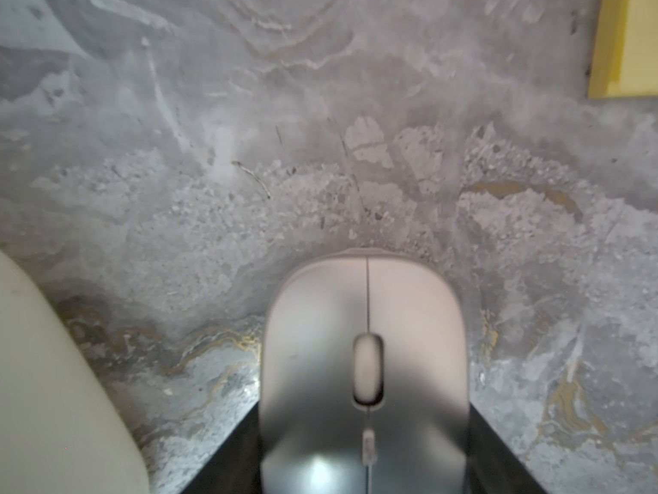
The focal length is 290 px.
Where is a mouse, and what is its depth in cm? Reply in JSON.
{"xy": [365, 401], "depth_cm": 7.3}
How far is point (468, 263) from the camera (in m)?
0.100
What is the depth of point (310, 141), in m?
0.092
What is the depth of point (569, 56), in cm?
8.4
